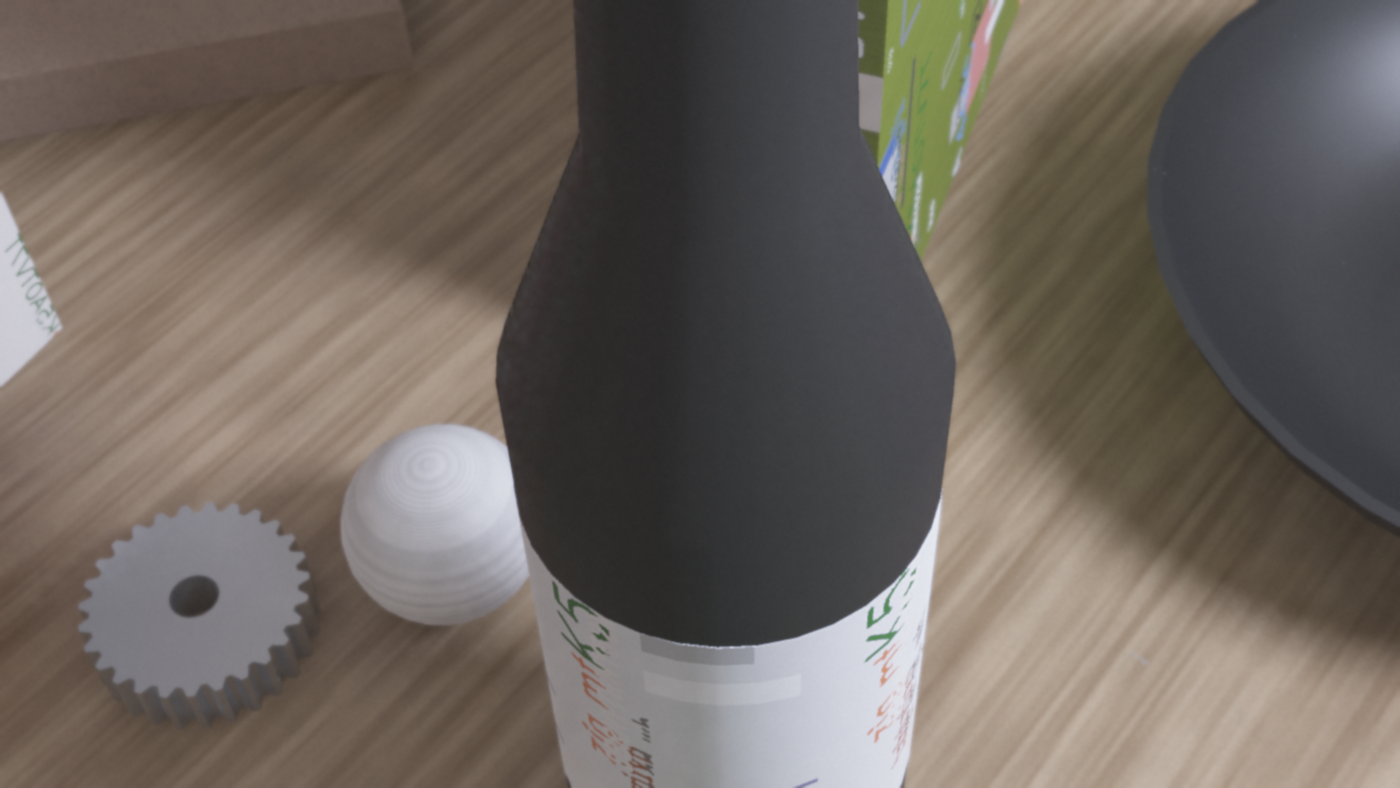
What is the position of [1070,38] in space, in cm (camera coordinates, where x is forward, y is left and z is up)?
(48.7, -9.6, 9.2)

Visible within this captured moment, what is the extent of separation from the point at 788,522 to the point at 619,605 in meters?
0.030

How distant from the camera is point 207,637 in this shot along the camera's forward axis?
14.42 inches

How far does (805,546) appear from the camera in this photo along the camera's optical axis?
22.8 cm

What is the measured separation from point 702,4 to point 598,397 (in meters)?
0.056

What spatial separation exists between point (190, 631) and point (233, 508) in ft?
0.097

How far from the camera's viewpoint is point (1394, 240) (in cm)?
43.4

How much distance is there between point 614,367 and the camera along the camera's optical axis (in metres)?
0.216

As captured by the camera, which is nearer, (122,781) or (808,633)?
(808,633)

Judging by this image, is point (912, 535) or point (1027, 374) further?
point (1027, 374)

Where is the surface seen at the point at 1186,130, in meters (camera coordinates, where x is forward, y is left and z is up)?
(0.415, -0.108, 0.058)

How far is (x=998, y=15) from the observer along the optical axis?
45.8 cm

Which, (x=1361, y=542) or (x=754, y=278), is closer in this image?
(x=754, y=278)

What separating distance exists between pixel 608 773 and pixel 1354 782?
0.154 meters

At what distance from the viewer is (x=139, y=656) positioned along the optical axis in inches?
14.33

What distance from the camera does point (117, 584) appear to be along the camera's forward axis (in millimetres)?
374

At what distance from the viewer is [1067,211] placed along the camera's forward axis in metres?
0.449
